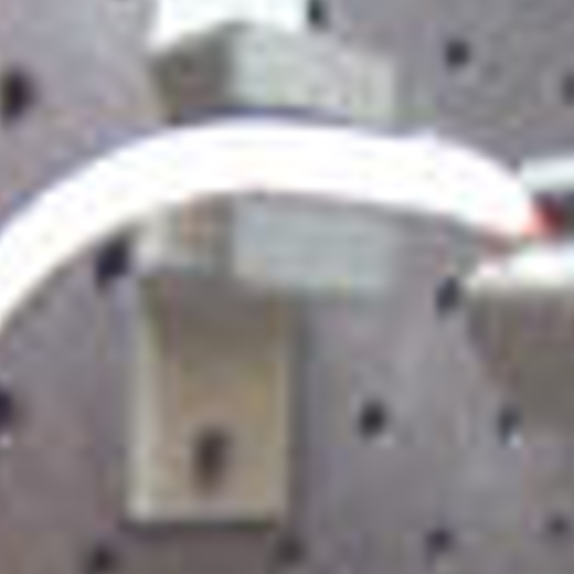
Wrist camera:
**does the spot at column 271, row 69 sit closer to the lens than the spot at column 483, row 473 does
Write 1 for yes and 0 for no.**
1

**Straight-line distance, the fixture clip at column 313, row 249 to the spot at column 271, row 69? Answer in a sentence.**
The distance from the fixture clip at column 313, row 249 to the spot at column 271, row 69 is 20 mm.

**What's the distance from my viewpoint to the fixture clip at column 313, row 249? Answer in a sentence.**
The fixture clip at column 313, row 249 has a depth from the camera of 157 mm.

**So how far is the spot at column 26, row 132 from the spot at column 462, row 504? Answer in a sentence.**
Taking depth into account, the spot at column 26, row 132 and the spot at column 462, row 504 are 99 mm apart.

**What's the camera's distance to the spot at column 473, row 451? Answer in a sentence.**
From the lens, the spot at column 473, row 451 is about 211 mm away.

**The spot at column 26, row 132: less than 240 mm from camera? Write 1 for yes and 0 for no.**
1

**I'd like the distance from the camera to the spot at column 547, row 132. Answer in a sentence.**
Looking through the camera, the spot at column 547, row 132 is about 224 mm away.

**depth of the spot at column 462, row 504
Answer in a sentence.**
From the viewpoint of this photo, the spot at column 462, row 504 is 209 mm away.

